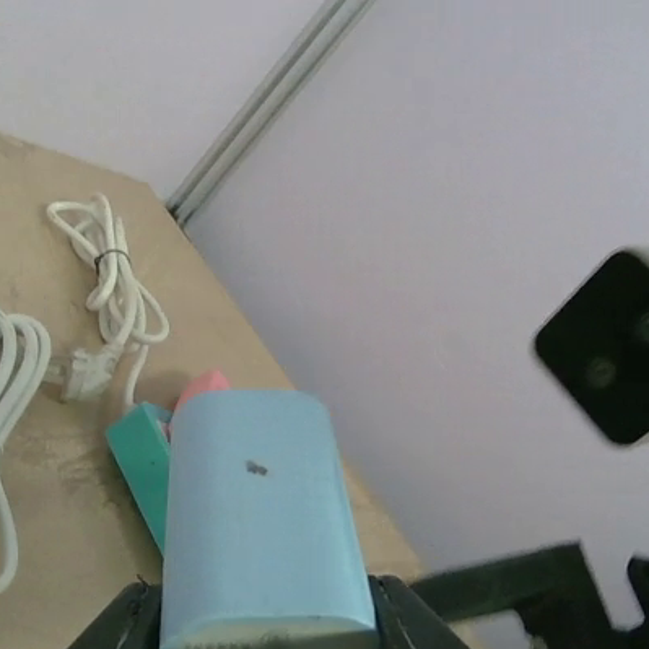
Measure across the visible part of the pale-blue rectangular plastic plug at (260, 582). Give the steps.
Real span: about 2.4 cm
Opposite edges: (165, 582), (366, 582)
Span in pixels = 366 - 165 = 201 px
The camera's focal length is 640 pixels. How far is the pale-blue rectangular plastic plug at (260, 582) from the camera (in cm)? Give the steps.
Distance = focal length * real span / span in pixels = 640 * 2.4 / 201 = 7.6 cm
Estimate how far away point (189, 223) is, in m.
0.811
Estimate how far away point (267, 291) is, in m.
0.757
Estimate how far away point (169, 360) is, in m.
0.525
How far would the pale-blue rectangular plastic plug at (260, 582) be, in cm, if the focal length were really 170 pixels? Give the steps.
Distance = focal length * real span / span in pixels = 170 * 2.4 / 201 = 2.0 cm
